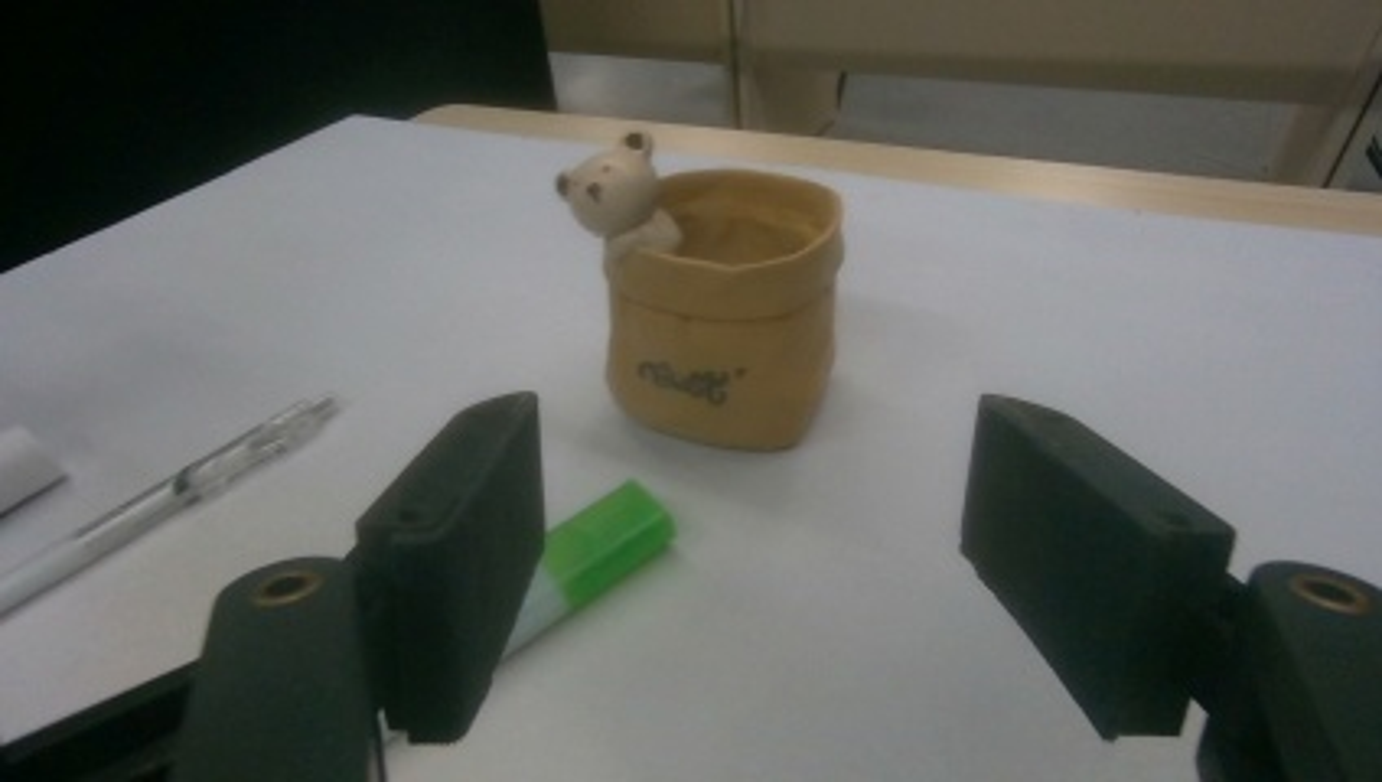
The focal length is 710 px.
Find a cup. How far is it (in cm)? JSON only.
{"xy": [728, 311], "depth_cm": 21.1}
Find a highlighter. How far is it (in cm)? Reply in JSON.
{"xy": [594, 542], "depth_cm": 20.7}
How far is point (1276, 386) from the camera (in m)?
0.252
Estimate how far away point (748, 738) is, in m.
0.178
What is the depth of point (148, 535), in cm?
25.1
